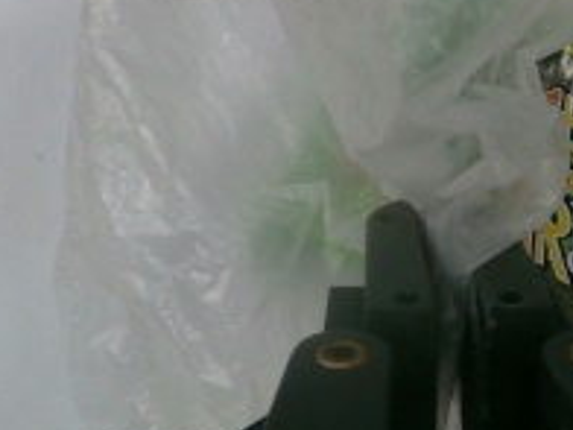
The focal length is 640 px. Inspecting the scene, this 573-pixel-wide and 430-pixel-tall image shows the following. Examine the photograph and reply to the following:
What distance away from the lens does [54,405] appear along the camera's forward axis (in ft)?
0.581

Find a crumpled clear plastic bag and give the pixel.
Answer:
[235, 83]

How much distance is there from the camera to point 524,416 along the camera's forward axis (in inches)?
2.90

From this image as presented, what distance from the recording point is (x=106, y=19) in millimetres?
212

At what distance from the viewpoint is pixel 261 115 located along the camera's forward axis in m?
0.182

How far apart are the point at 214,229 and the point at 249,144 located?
0.084 feet

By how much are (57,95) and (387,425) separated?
17.8 cm

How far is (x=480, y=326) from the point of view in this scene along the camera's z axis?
75 mm

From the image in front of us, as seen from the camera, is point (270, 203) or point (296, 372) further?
point (270, 203)

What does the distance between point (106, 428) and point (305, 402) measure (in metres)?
0.125

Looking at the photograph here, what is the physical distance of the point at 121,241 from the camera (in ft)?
0.613

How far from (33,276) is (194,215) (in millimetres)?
49

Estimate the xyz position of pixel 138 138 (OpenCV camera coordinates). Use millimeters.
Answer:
(-43, -22, 195)

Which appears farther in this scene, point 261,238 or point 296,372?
point 261,238

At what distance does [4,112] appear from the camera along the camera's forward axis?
0.680 feet

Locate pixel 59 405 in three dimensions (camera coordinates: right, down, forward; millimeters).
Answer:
(-59, 50, 177)

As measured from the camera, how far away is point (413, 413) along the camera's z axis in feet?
0.248
